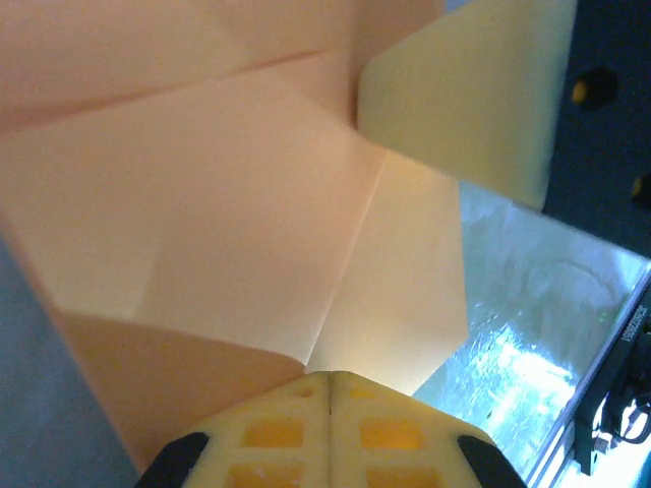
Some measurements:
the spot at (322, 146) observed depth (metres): 0.08
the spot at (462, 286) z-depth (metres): 0.13
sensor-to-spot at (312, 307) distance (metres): 0.09
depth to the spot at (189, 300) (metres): 0.07
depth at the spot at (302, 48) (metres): 0.07
